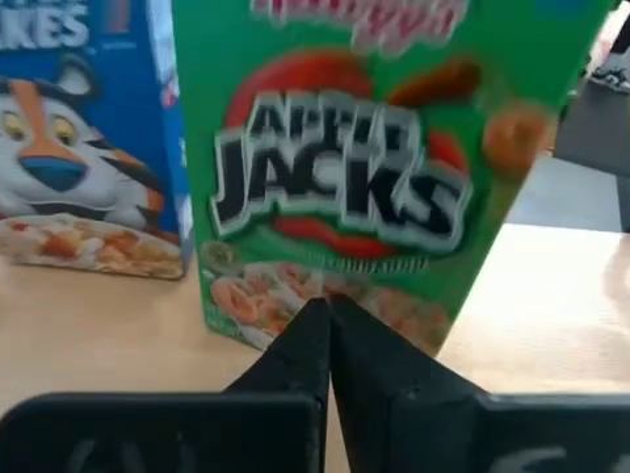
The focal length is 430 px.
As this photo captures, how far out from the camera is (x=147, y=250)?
0.482ft

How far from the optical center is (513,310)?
0.551 ft

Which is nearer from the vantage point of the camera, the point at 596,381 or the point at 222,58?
the point at 222,58

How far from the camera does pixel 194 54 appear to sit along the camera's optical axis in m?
0.08

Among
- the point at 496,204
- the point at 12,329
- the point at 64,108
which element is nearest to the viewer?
the point at 496,204

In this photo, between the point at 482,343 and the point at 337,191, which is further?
the point at 482,343

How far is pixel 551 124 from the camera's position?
0.08m

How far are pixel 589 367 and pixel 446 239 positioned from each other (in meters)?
0.10

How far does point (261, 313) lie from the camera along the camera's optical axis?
5.01 inches

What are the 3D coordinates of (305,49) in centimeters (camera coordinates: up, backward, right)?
(3.4, -7.6, -0.2)

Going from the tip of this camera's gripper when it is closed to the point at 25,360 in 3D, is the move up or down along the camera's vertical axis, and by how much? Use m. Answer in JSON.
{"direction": "down", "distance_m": 0.020}

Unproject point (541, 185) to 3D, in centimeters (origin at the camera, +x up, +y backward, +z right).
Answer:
(26.7, -231.9, 119.1)

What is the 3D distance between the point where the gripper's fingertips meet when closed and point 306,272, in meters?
0.01

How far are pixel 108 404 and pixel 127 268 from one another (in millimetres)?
129

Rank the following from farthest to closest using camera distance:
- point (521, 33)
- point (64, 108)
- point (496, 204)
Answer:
1. point (64, 108)
2. point (496, 204)
3. point (521, 33)

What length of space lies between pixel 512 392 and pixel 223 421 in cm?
13.3

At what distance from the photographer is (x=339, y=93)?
0.263 feet

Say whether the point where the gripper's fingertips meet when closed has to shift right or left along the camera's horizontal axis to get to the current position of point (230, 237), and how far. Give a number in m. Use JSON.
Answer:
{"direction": "left", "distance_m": 0.026}

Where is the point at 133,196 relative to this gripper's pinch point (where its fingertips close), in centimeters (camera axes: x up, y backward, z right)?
(3.1, -2.2, -6.2)

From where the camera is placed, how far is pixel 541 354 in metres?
0.15

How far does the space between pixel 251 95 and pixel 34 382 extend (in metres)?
0.11

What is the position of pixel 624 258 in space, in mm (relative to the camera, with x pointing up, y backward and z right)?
(-10, -198, 138)

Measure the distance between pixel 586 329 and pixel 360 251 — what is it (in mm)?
114

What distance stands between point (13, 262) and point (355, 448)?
0.14 meters

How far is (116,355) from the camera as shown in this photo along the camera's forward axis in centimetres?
13.3

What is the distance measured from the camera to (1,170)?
0.411 ft
